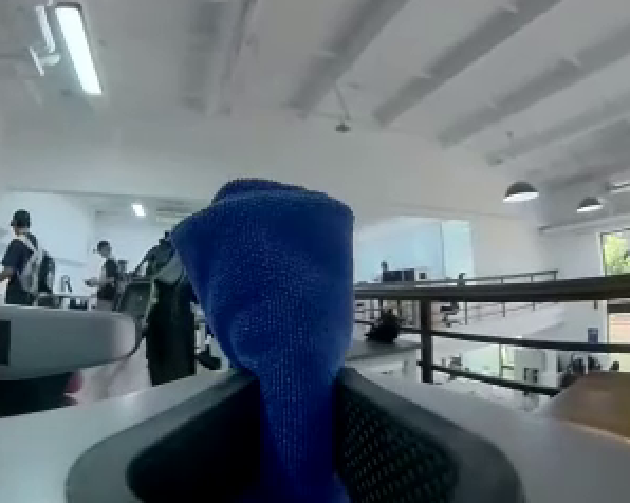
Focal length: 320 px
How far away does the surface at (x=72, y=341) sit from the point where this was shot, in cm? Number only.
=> 13.0
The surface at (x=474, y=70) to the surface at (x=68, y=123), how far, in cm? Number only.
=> 532.4
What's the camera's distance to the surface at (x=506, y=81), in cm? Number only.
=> 378.5
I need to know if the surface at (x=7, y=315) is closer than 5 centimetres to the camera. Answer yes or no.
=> no
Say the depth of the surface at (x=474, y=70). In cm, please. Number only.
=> 358.1
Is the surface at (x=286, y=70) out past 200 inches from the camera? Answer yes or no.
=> no
